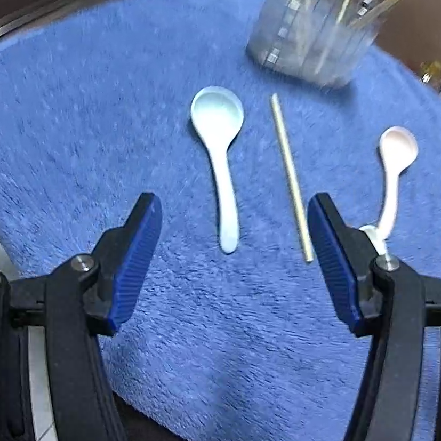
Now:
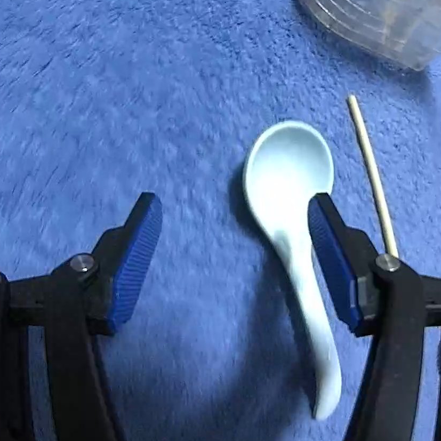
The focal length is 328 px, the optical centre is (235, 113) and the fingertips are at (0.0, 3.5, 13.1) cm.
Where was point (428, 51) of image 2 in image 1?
[342, 70]
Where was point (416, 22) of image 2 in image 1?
[325, 50]
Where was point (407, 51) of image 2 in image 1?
[324, 73]
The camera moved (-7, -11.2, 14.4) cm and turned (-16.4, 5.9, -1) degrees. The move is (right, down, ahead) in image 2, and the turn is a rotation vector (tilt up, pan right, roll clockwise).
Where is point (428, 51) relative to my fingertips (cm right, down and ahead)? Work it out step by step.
Same point in image 1: (342, 70)
Lens distortion: too large to triangulate
Depth by eye ≈ 23.2 cm
Right of the camera ≈ 15.8 cm
Down from the camera ≈ -5.1 cm
From the fingertips = (right, down, depth) − fingertips = (15.8, -5.1, 23.2) − (0.0, 3.5, 13.1) = (15.8, -8.6, 10.1) cm
Would the fingertips close on that exact spot? no
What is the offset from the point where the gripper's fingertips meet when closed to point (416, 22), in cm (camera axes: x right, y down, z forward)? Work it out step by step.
Same point in image 1: (325, 50)
Lens distortion: too large to triangulate
Depth by eye ≈ 20.6 cm
Right of the camera ≈ 13.2 cm
Down from the camera ≈ -6.7 cm
From the fingertips = (right, down, depth) − fingertips = (13.2, -6.7, 20.6) − (0.0, 3.5, 13.1) = (13.2, -10.2, 7.5) cm
Would the fingertips close on that exact spot? no
